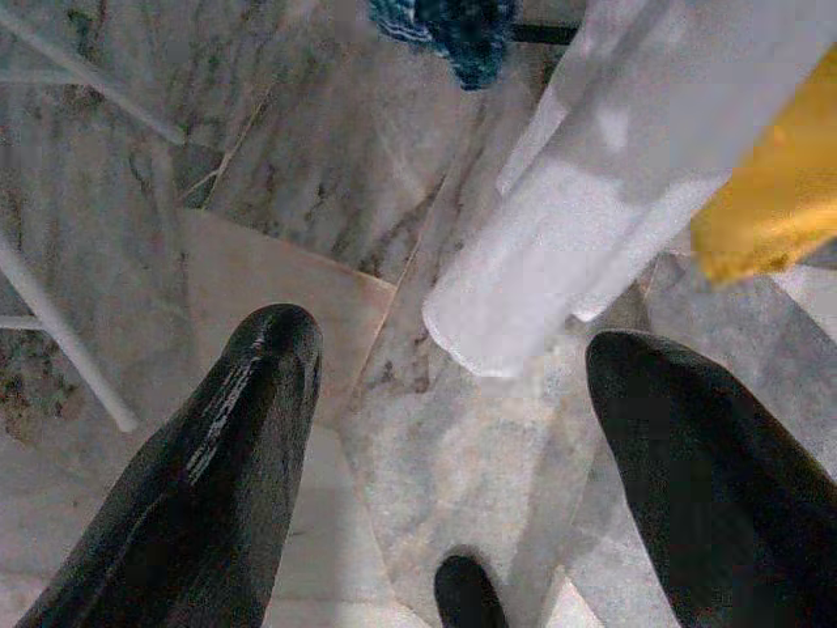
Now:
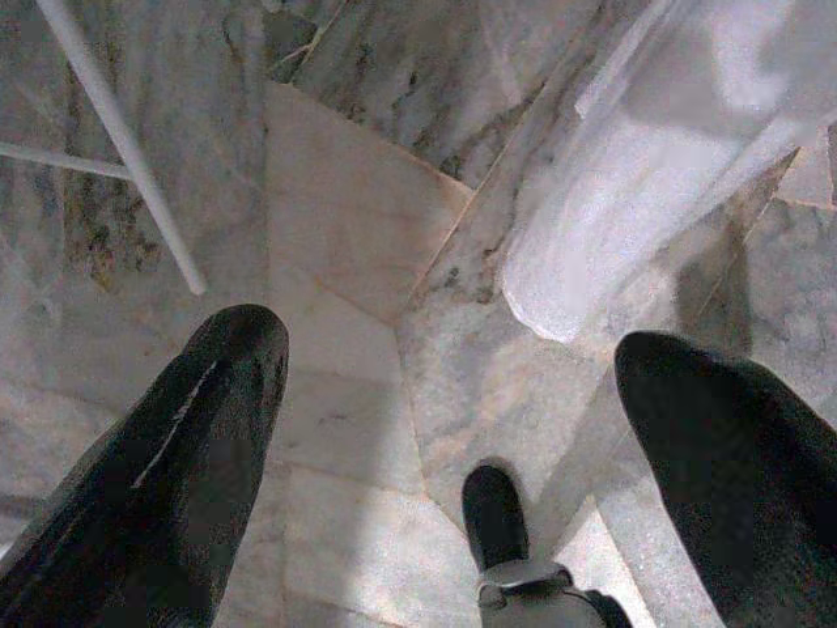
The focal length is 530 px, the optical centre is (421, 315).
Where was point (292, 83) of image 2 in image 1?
[204, 207]
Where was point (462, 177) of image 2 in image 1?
[381, 274]
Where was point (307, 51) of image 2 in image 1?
[216, 176]
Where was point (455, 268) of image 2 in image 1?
[389, 362]
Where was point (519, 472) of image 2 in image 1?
[486, 557]
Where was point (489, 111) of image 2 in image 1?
[397, 211]
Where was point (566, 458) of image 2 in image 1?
[529, 532]
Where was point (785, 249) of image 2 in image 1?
[682, 295]
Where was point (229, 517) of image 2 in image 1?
on the gripper
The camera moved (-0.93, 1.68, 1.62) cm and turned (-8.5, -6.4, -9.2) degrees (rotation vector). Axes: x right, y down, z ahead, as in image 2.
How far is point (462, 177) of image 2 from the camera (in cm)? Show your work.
Match in image 1: (381, 274)
Lens distortion: small
With the camera's turn undone = (381, 274) rotated by (8.5, 6.4, 9.2) degrees = (454, 193)
Shift in y = 193 - 177 = 16 px
Pixels from centre = 193 - 315 = -122 px
Depth = (focal length * move down - pixels from centre * move ahead) / shift = (530 * 1.68 - (-122) * 1.62) / 16 = (890.4 - (-197.64)) / 16 = 1088.04 / 16 = 68.0 cm
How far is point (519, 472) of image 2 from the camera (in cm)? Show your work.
Match in image 1: (486, 557)
Lens distortion: small
With the camera's turn undone = (486, 557) rotated by (8.5, 6.4, 9.2) degrees = (509, 482)
Shift in x = 509 - 519 = -10 px
Pixels from centre = 509 - 421 = 88 px
Depth = (focal length * move right - pixels from centre * move ahead) / shift = (530 * (-0.93) - 88 * 1.62) / (-10) = (-492.9 - 142.56) / (-10) = -635.46 / (-10) = 63.5 cm
